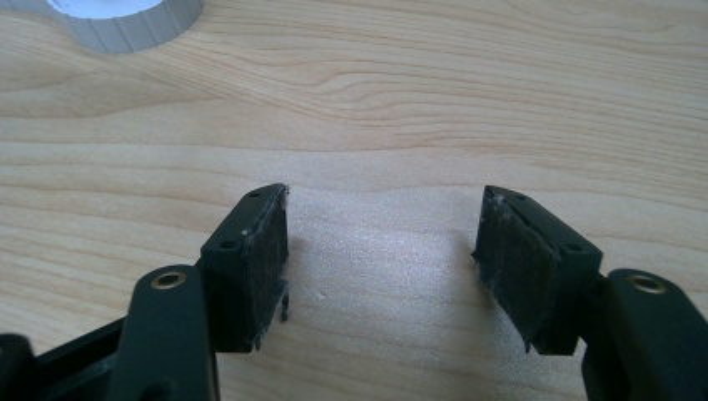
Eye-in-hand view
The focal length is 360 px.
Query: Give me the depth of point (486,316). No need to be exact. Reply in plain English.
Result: From the lens, point (486,316) is about 10 cm away.
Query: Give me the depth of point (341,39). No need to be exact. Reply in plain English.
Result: From the lens, point (341,39) is about 15 cm away.
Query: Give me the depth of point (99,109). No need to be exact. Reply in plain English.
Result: From the lens, point (99,109) is about 13 cm away.
